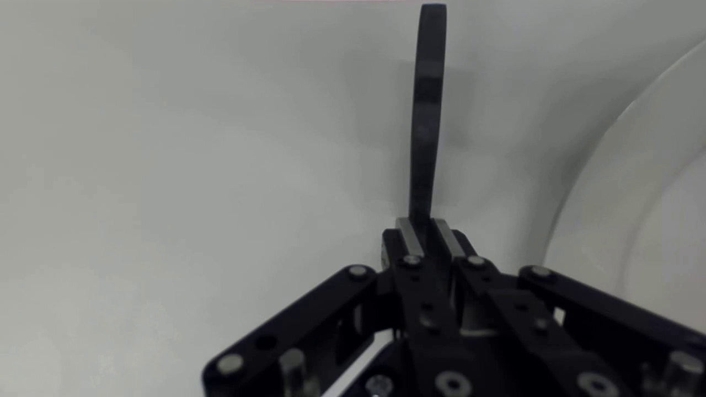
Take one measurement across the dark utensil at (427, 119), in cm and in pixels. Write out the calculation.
True size ≈ 1.1 cm
Edges: (411, 118), (440, 120)
Size in pixels = √((440 − 411)² + (120 − 118)²) = 29 px
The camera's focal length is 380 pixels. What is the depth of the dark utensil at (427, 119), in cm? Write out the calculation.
Distance = focal length × true size ÷ size in pixels = 380 × 1.1 ÷ 29 = 14.4 cm
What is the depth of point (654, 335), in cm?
9.2
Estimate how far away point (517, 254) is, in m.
0.183
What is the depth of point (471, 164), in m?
0.176
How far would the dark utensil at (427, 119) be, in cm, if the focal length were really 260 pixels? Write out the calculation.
Distance = focal length × true size ÷ size in pixels = 260 × 1.1 ÷ 29 = 9.9 cm
